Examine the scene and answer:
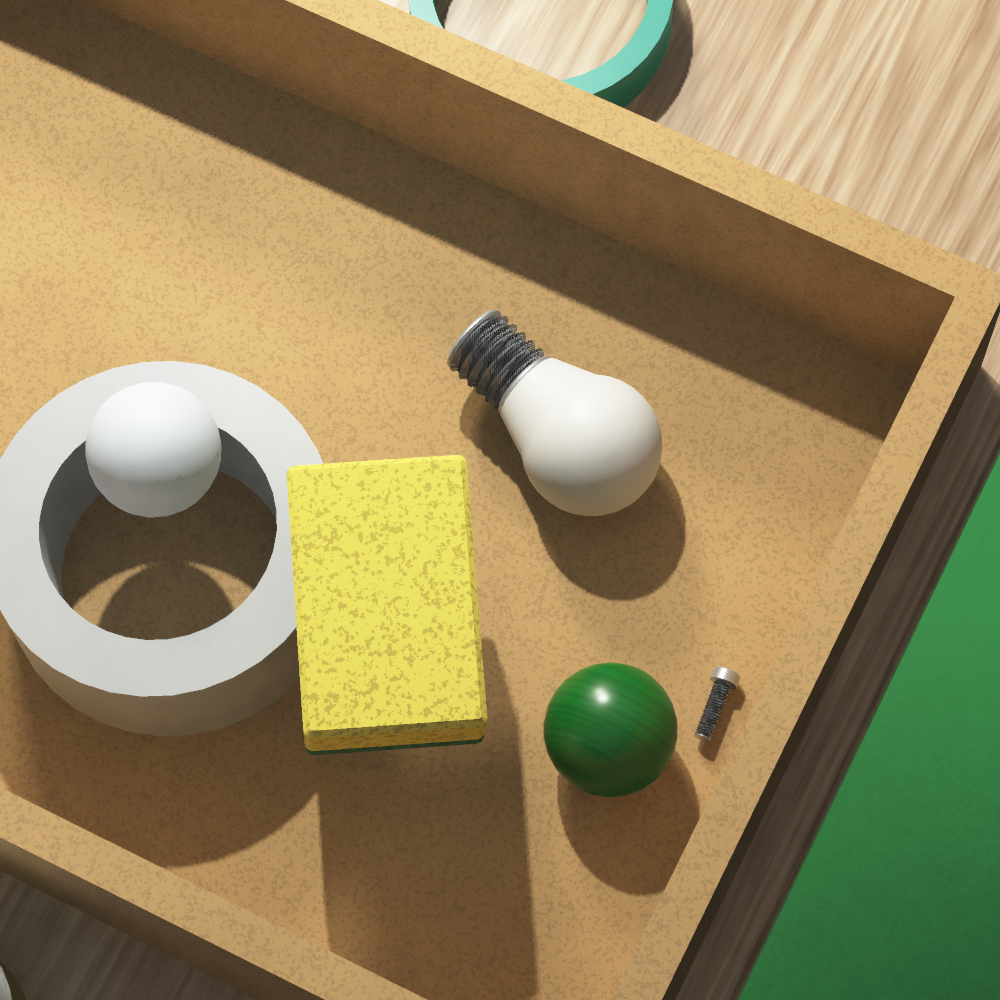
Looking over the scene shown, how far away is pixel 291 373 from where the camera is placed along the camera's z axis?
1068 millimetres

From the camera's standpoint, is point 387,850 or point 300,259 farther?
point 300,259

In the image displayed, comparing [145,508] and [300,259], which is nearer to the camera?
[145,508]

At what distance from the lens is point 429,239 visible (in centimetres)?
108.3

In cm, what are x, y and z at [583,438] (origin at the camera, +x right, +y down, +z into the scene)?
(2.7, -2.0, 100.9)

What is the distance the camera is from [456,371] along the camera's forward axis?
3.500ft

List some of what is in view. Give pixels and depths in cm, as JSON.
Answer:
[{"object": "bulb", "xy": [562, 419], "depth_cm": 101.3}]

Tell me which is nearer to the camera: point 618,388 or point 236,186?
point 618,388

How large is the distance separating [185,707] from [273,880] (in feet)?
0.210

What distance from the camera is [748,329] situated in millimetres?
1070

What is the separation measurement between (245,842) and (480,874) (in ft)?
0.252

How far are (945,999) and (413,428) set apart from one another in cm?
99.4

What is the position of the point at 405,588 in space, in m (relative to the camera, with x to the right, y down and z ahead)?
(-0.029, 0.027, 0.961)

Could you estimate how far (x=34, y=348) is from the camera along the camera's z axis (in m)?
1.072

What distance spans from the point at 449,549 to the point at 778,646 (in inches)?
5.15

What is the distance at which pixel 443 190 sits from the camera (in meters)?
1.089

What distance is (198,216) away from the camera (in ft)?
3.568

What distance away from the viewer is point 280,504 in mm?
1001
